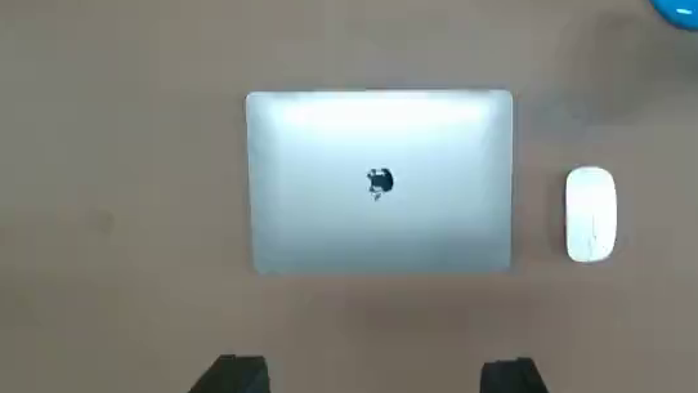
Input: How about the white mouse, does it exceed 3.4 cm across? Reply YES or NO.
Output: YES.
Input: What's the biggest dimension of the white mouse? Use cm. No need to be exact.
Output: 11
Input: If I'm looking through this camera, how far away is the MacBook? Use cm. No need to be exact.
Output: 58
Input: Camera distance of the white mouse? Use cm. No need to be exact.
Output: 58
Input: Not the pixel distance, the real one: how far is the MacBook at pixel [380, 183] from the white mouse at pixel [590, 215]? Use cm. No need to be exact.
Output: 25
